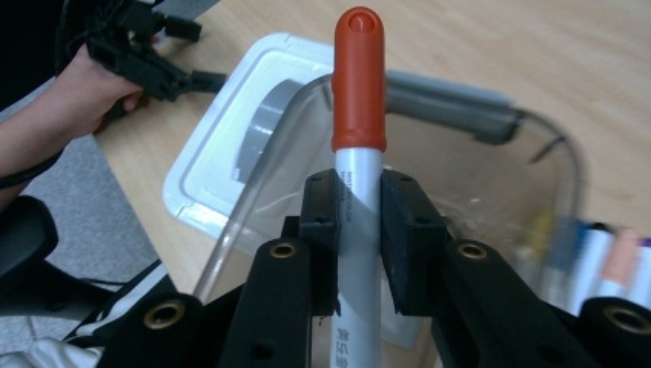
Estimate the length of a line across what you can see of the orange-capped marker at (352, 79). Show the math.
Actual span ≈ 1.7 cm
Endpoints: (332, 79), (384, 79)
Span in the image = 384 - 332 = 52 px
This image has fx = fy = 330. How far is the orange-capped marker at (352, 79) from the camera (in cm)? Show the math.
Depth = focal length · actual span / span in the image = 330 · 1.7 / 52 = 10.8 cm
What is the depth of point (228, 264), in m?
0.181
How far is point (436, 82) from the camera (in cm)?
21.0
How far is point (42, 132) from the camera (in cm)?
33.5
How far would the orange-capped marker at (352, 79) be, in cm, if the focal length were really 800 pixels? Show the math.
Depth = focal length · actual span / span in the image = 800 · 1.7 / 52 = 26.2 cm
